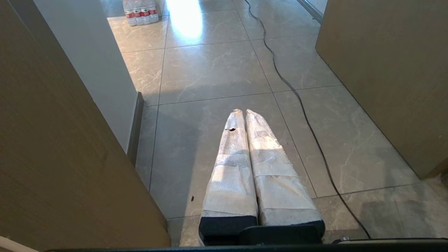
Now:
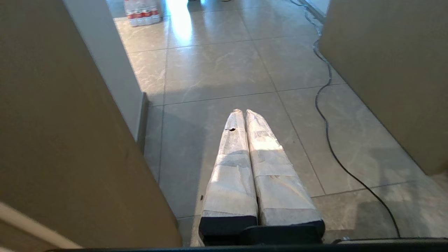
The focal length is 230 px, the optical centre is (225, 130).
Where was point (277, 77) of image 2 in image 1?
[273, 78]
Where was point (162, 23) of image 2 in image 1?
[160, 23]
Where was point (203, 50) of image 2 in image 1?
[200, 50]
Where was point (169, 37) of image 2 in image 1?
[167, 37]
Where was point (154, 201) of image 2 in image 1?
[138, 203]
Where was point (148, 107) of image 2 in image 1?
[143, 107]
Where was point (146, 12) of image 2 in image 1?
[144, 11]
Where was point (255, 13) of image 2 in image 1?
[254, 13]
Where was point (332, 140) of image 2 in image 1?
[326, 142]
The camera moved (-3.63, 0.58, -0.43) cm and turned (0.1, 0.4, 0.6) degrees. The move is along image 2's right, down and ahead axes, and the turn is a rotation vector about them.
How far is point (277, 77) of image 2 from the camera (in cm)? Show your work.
Match in image 1: (273, 78)
Lens distortion: small
Corrected for the turn = (273, 78) rotated by (-0.1, -0.4, -0.6) degrees = (271, 78)
Parallax in x = 271 − 277 = -6 px, too small to triangulate
Estimated depth ≈ 132.0 cm
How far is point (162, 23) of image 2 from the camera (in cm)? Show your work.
Match in image 1: (160, 23)
Lens distortion: small
Corrected for the turn = (160, 23) rotated by (-0.1, -0.4, -0.6) degrees = (157, 24)
Parallax in x = 157 − 162 = -5 px, too small to triangulate
Estimated depth ≈ 189.7 cm
